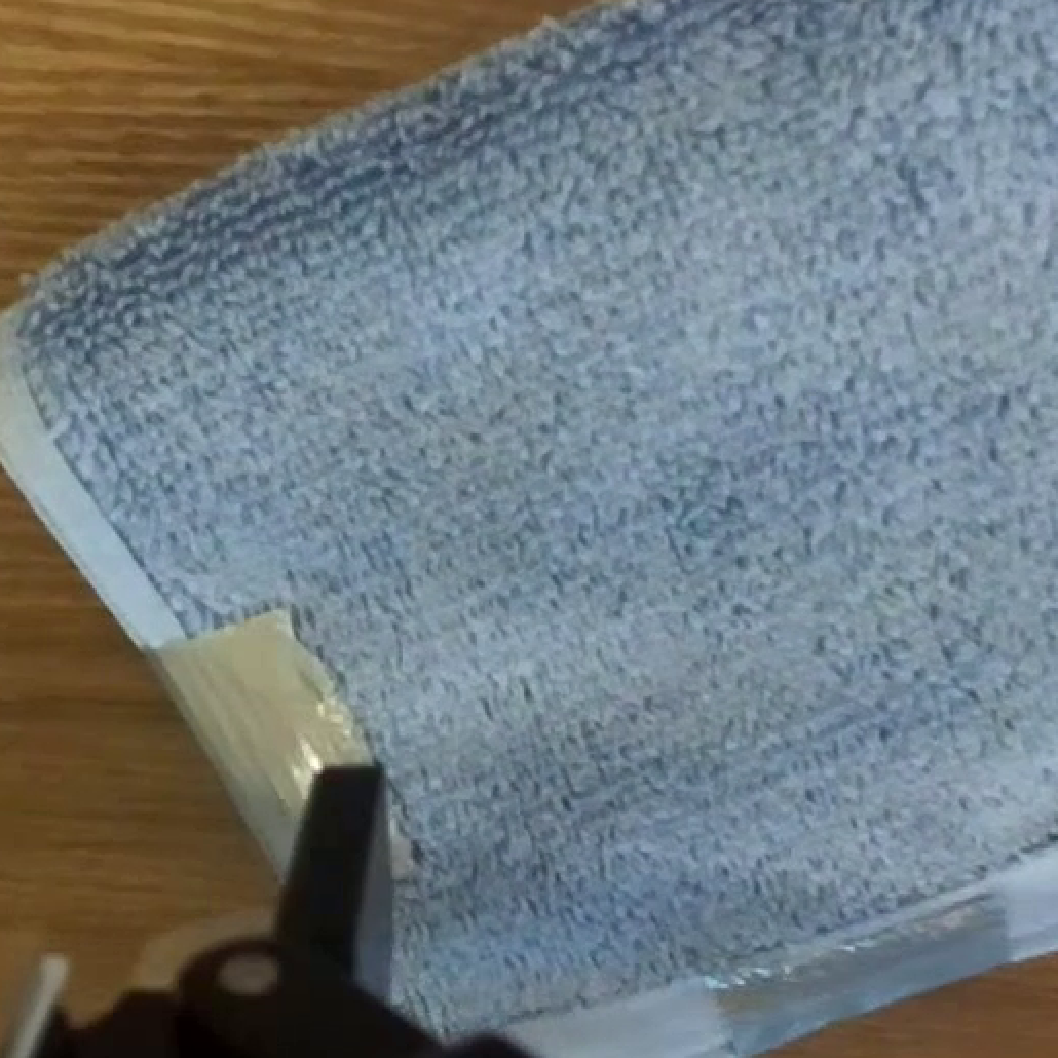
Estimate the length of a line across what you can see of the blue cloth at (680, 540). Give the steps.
True size ≈ 15.2 cm
Opposite edges: (529, 35), (805, 956)
Apparent size = √((805 - 529)² + (956 - 35)²) = 961 px
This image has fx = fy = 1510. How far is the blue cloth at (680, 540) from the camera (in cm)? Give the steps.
Depth = focal length · true size / apparent size = 1510 · 15.2 / 961 = 23.9 cm
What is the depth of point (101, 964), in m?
0.293
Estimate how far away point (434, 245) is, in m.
0.214
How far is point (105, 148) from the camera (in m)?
0.236
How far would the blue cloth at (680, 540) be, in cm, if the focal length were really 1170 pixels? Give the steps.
Depth = focal length · true size / apparent size = 1170 · 15.2 / 961 = 18.5 cm
